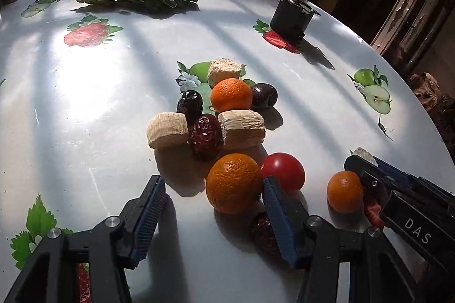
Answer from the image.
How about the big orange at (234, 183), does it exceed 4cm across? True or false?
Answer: False
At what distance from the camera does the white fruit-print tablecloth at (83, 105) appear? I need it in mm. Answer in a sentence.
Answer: The white fruit-print tablecloth at (83, 105) is at a depth of 146mm.
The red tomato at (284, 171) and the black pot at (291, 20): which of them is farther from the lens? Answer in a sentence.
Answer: Between the red tomato at (284, 171) and the black pot at (291, 20), the one lying at greater depth is the black pot.
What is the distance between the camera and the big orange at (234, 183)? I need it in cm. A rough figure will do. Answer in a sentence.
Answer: Seen from the camera, the big orange at (234, 183) lies at a depth of 10cm.
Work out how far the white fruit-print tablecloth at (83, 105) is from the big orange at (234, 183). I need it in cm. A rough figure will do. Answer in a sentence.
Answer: A straight line from the white fruit-print tablecloth at (83, 105) to the big orange at (234, 183) would be 13cm long.
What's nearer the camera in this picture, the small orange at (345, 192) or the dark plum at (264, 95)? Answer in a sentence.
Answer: Of the small orange at (345, 192) and the dark plum at (264, 95), the camera is closer to the small orange.
